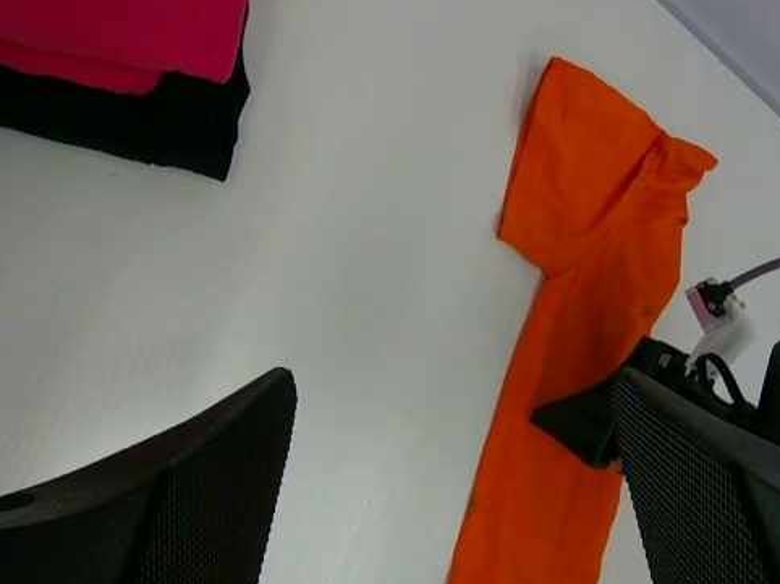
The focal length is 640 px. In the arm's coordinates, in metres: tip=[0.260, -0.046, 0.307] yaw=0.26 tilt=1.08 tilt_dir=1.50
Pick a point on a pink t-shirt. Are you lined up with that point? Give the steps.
Pink t-shirt: at (110, 5)
Where the gripper would land if it went straight down: (209, 382)
Error right in the image ≈ -0.071 m
Error up in the image ≈ 0.174 m
Image right, in the arm's axes = (cos(yaw), sin(yaw)) = (cos(0.26), sin(0.26)) = (0.966, 0.257)
Image up, in the arm's axes = (-sin(yaw), cos(yaw)) = (-0.257, 0.966)
Move = error right × image right + error up × image up = -0.071 × (0.966, 0.257) + 0.174 × (-0.257, 0.966) = (-0.113, 0.150) m
Goal = tip + move = (0.260, -0.046) + (-0.113, 0.150) = (0.147, 0.104) m
Length of the move = √((-0.113)² + 0.150²) = 0.188 m
Lined up (within 0.02 m)? 0.188 ≥ 0.02, so no
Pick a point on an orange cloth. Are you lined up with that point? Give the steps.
Orange cloth: at (596, 207)
Where the gripper would land if it went straight down: (209, 382)
Error right in the image ≈ 0.313 m
Error up in the image ≈ 0.154 m
Image right, in the arm's axes = (cos(yaw), sin(yaw)) = (cos(0.26), sin(0.26)) = (0.966, 0.257)
Image up, in the arm's axes = (-sin(yaw), cos(yaw)) = (-0.257, 0.966)
Move = error right × image right + error up × image up = 0.313 × (0.966, 0.257) + 0.154 × (-0.257, 0.966) = (0.263, 0.229) m
Goal = tip + move = (0.260, -0.046) + (0.263, 0.229) = (0.523, 0.183) m
Length of the move = √(0.263² + 0.229²) = 0.349 m
Lined up (within 0.02 m)? 0.349 ≥ 0.02, so no
